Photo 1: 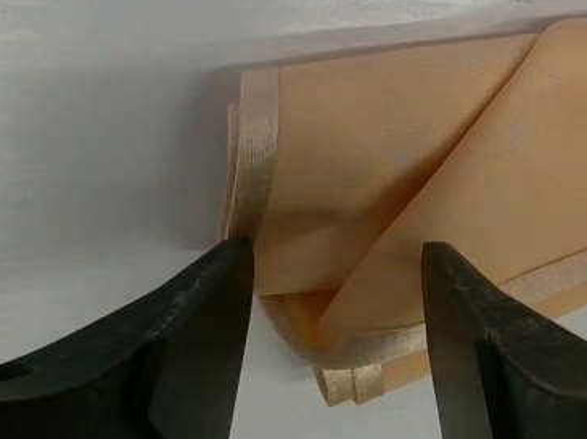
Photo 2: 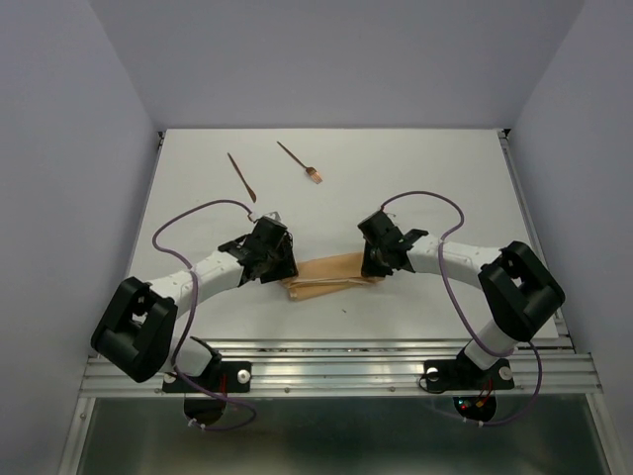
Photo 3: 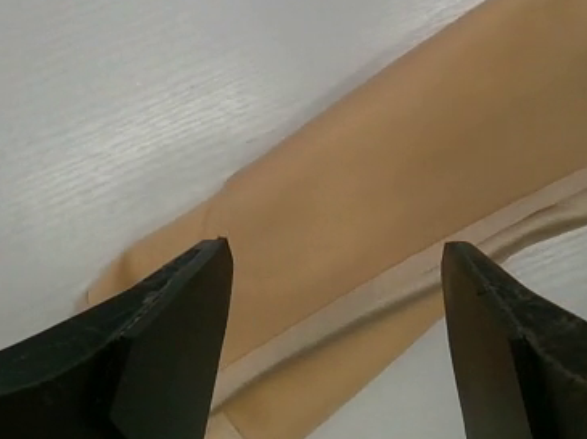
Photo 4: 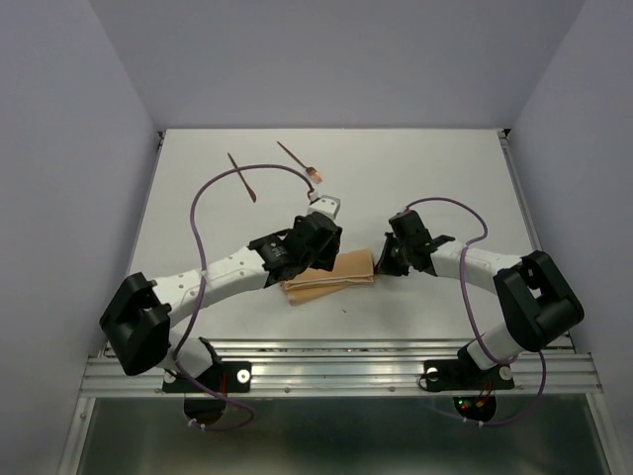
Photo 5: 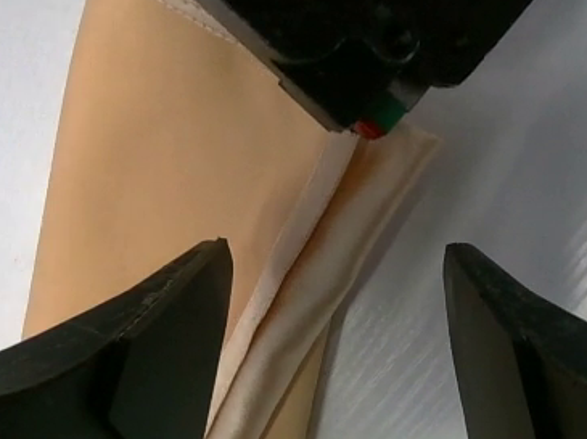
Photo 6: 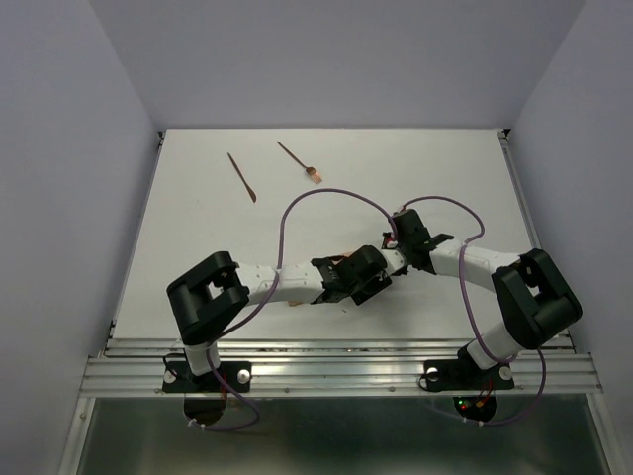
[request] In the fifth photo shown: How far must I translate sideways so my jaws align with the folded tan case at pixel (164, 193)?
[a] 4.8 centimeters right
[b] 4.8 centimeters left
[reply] [b] 4.8 centimeters left
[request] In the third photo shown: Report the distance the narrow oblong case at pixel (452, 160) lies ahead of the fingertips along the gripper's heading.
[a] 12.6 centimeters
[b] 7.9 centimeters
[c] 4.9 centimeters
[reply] [b] 7.9 centimeters
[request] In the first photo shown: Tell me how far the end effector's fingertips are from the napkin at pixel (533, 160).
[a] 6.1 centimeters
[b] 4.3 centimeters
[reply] [a] 6.1 centimeters
